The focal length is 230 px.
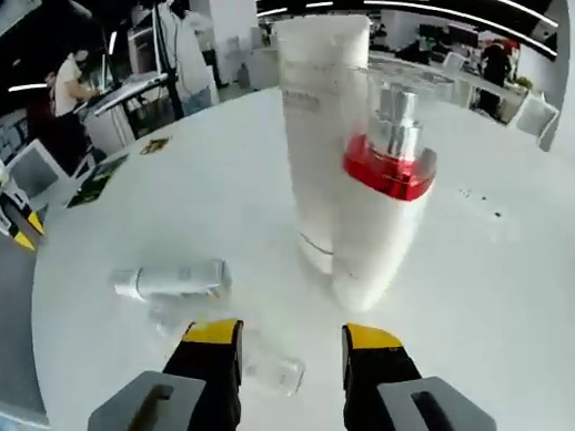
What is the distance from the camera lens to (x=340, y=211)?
0.408ft

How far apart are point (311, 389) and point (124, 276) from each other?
18.4 centimetres

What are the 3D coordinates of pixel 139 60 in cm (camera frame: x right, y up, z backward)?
(-54.6, 57.0, -59.1)

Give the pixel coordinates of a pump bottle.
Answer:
(375, 222)

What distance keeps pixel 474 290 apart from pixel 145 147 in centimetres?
62.1

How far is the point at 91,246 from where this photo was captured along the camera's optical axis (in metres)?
0.241

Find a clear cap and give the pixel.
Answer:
(275, 371)

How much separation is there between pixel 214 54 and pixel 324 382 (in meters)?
4.803

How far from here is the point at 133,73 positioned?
67.2 cm

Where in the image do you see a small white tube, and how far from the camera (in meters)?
(171,279), 0.170 meters

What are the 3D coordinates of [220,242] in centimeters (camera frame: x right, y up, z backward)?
(-6.9, -2.7, -23.4)

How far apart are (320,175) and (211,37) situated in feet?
15.452

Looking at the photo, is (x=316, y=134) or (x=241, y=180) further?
(x=241, y=180)

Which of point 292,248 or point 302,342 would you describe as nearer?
point 302,342

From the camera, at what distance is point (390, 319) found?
162 mm

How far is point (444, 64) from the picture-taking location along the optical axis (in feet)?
6.599

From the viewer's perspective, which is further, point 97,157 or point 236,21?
point 236,21

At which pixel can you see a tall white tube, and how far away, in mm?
[316, 116], 110 mm

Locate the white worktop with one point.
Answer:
(544, 305)

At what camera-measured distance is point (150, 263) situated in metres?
0.219

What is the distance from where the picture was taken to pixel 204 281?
0.566ft

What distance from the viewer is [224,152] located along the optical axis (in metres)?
0.379
